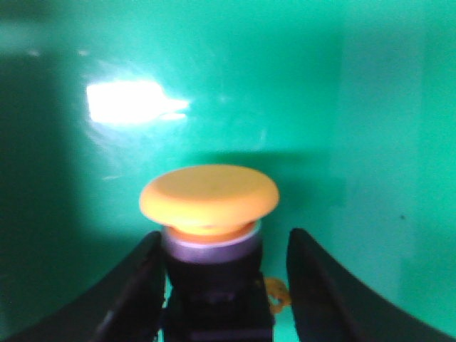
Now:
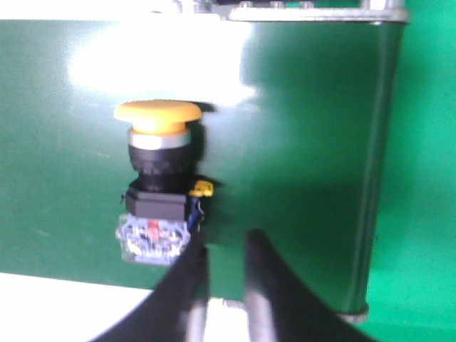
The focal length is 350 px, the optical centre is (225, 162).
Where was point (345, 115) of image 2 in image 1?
out of view
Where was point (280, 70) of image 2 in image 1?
out of view
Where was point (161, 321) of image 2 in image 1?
on the gripper
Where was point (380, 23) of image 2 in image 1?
out of view
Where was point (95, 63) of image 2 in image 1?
out of view
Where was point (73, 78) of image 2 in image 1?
out of view
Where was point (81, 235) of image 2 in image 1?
out of view
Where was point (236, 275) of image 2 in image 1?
out of view
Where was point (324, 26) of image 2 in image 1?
out of view
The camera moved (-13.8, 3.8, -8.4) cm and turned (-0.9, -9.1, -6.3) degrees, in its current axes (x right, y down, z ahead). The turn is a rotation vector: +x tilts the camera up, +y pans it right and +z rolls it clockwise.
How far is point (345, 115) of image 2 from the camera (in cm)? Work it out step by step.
Same point in image 1: out of view, so can't triangulate
Estimated depth ≈ 17.0 cm
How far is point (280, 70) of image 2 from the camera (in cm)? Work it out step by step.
Same point in image 1: out of view, so can't triangulate
Estimated depth ≈ 16.9 cm
